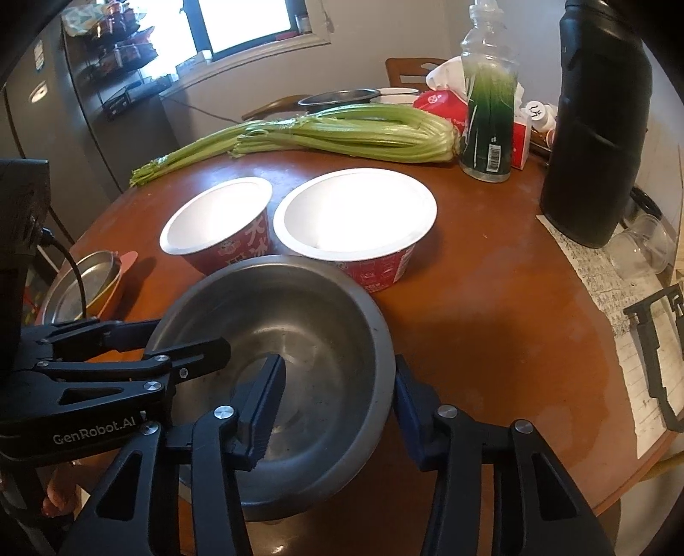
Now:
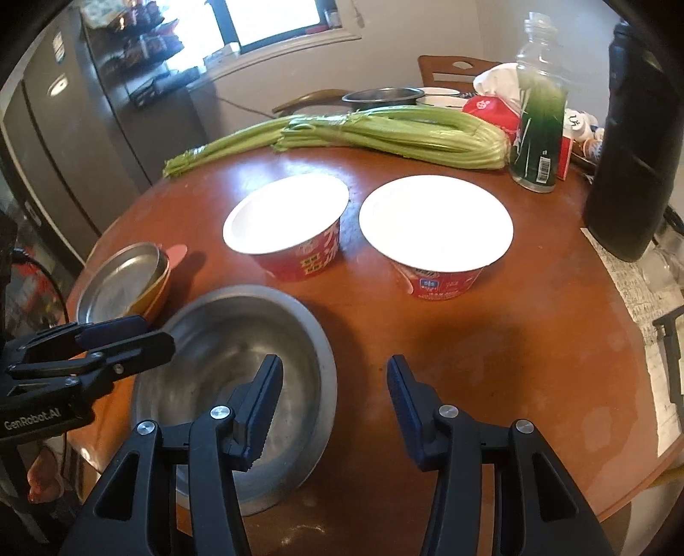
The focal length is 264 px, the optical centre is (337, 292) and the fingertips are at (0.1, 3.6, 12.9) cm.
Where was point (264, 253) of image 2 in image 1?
[190, 253]
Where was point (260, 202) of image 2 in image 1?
[198, 207]
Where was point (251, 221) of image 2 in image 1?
[189, 225]
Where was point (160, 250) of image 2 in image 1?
[115, 257]
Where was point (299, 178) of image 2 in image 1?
[238, 182]
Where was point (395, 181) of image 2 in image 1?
[322, 177]
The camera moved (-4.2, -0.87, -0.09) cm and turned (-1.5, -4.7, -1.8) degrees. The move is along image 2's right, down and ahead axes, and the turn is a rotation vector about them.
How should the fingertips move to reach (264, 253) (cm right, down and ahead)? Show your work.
In image 1: (190, 253)
Lens distortion: too large to triangulate
Estimated depth ≈ 17.7 cm
Right of the camera ≈ -5.1 cm
Down from the camera ≈ -2.7 cm
From the fingertips = (right, down, depth) - fingertips = (-5.1, -2.7, 17.7) - (0.1, 3.6, 12.9) = (-5.2, -6.3, 4.8) cm
Between the fingers? no
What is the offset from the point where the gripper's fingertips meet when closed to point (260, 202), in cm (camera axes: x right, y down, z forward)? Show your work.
In image 1: (198, 207)
Lens distortion: too large to triangulate
Estimated depth ≈ 23.3 cm
Right of the camera ≈ -7.4 cm
Down from the camera ≈ -8.5 cm
From the fingertips = (right, down, depth) - fingertips = (-7.4, -8.5, 23.3) - (0.1, 3.6, 12.9) = (-7.5, -12.1, 10.4) cm
Between the fingers? no
